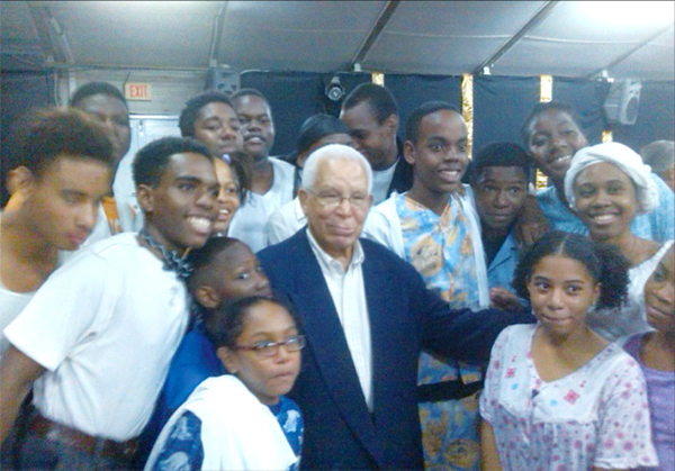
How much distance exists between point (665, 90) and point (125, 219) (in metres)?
2.03

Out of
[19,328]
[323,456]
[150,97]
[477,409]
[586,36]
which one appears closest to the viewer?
[19,328]

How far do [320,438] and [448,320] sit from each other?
1.14ft

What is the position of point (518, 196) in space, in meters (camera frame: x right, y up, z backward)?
(0.44, 0.10, -1.33)

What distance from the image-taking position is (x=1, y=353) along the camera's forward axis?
80cm

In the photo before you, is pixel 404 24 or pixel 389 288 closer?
pixel 389 288

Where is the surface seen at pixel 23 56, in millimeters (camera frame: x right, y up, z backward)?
(-666, 379, -1150)

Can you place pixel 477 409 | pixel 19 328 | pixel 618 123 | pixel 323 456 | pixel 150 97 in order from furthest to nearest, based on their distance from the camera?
pixel 618 123 > pixel 150 97 > pixel 477 409 > pixel 323 456 > pixel 19 328

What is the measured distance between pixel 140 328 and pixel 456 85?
6.64ft

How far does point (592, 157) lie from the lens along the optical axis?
1.07m

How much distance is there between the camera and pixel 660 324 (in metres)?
0.89

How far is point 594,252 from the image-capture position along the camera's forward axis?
954 mm

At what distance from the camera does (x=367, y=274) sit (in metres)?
1.06

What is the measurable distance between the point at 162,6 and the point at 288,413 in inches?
37.0

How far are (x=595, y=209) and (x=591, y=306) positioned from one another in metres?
0.21

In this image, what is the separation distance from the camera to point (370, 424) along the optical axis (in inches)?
38.3

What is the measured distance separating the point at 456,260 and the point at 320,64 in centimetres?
95

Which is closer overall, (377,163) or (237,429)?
(237,429)

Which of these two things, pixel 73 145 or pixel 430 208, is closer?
pixel 73 145

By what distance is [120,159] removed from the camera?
116 centimetres

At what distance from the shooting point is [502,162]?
137 cm

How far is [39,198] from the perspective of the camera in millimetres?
817

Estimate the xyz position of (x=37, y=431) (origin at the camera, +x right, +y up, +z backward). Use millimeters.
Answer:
(-431, -282, -781)
